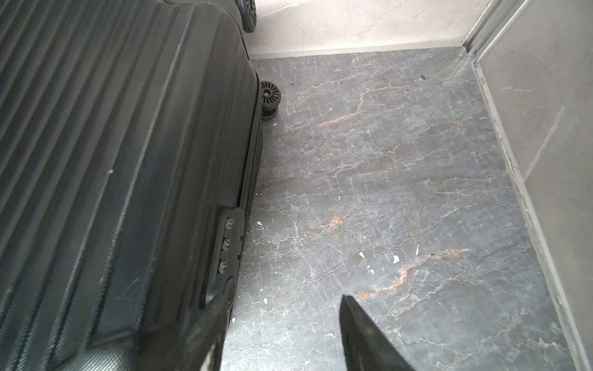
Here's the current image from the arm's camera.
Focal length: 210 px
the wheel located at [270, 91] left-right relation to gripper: left
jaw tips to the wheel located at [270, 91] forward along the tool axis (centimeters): 37.1
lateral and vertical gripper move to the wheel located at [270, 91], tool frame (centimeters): 3.6 left / 5.9 up
